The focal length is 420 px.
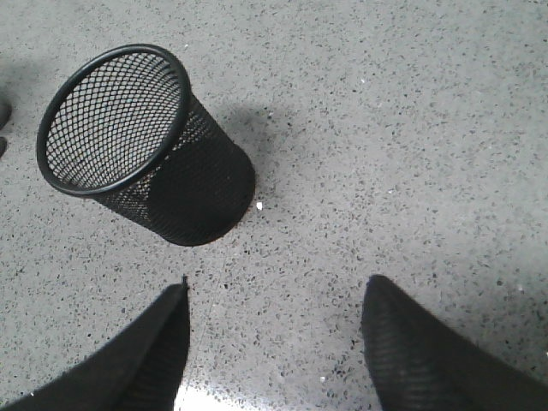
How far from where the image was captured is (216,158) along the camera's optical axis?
0.786ft

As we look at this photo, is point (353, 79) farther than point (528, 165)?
Yes

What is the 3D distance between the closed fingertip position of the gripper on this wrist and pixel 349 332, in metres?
0.124

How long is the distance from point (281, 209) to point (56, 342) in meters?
0.176

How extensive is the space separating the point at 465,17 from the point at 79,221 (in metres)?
0.311

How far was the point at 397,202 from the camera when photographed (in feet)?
0.812

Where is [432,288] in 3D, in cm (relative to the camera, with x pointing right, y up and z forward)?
(8.2, -4.9, 22.3)

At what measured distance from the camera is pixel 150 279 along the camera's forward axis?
0.917ft

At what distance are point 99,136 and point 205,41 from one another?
14.4 centimetres

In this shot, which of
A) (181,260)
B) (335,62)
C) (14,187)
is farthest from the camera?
(14,187)

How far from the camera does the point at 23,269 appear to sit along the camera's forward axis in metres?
0.318

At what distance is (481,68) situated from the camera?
26.5 centimetres

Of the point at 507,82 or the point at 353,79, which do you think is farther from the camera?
the point at 353,79

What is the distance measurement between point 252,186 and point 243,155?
0.074ft

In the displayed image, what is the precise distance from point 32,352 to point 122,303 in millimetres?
73

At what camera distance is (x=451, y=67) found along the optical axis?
0.893 ft

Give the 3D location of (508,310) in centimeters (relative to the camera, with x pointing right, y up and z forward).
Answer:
(11.3, -5.6, 20.8)

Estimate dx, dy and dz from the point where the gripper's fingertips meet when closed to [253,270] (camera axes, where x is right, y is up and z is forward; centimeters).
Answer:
(-1.5, -1.4, 14.1)

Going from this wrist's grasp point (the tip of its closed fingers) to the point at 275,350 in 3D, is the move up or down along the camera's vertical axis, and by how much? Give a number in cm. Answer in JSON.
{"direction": "down", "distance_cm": 5.4}

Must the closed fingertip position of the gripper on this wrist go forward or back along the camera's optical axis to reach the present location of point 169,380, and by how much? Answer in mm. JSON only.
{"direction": "back", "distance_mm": 25}

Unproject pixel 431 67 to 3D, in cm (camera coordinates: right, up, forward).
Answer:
(10.1, 8.5, 27.7)

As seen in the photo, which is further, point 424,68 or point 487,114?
point 424,68

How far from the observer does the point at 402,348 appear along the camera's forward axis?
3.40 inches

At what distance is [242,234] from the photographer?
0.271 m

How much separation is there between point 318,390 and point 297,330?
1.26 inches

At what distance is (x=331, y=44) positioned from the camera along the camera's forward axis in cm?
31.2

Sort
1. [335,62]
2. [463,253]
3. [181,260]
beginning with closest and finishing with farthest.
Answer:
1. [463,253]
2. [181,260]
3. [335,62]
